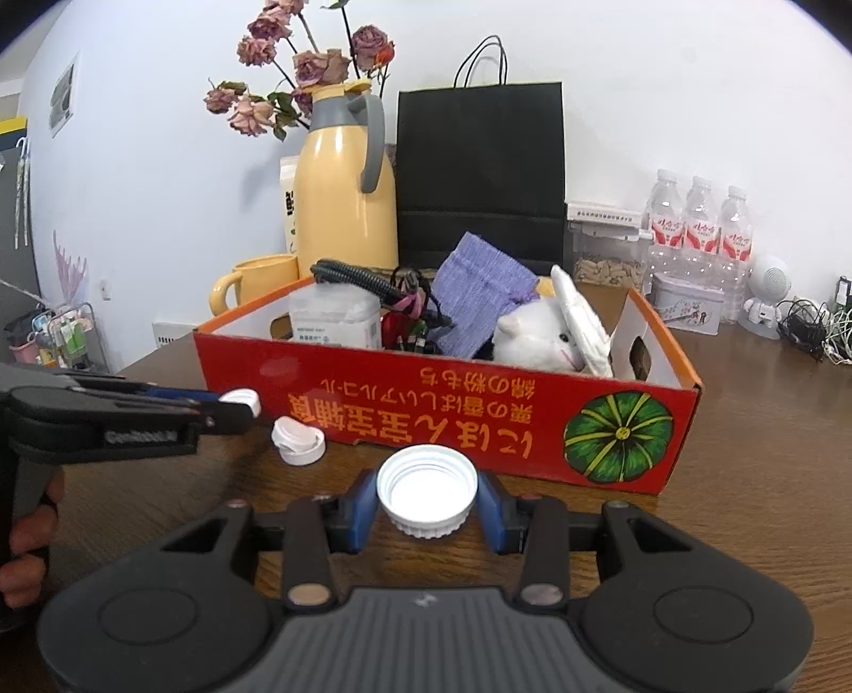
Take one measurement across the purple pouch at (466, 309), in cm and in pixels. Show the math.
Real size ≈ 8.9 cm
Edges: (439, 346), (508, 255)
Size in pixels = √((508 − 439)² + (346 − 255)²) = 114 px
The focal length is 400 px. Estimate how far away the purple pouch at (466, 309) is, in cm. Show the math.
Depth = focal length × real size ÷ size in pixels = 400 × 8.9 ÷ 114 = 31.2 cm
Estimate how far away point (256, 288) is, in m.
0.484
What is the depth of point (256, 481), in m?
0.220
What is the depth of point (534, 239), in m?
0.512
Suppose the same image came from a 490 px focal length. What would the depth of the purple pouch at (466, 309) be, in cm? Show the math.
Depth = focal length × real size ÷ size in pixels = 490 × 8.9 ÷ 114 = 38.3 cm
